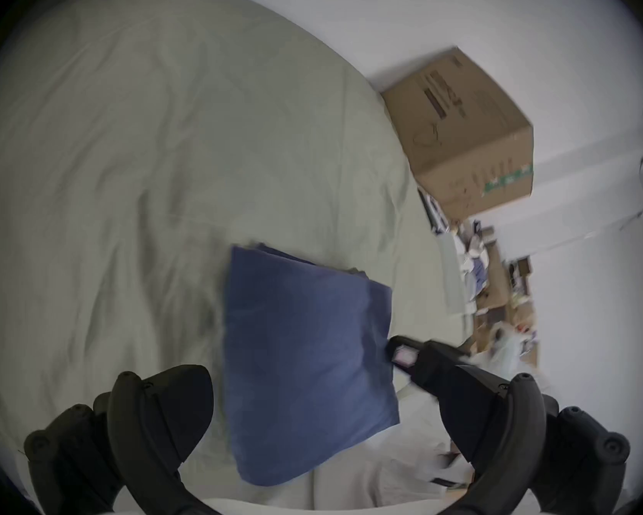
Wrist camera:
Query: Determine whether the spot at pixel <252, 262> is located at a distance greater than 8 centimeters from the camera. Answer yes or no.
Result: Yes.
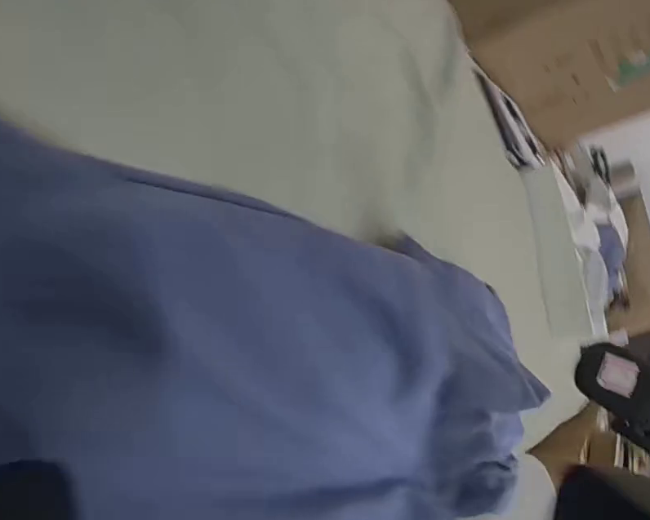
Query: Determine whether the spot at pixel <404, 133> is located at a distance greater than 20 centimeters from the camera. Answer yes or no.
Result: Yes.
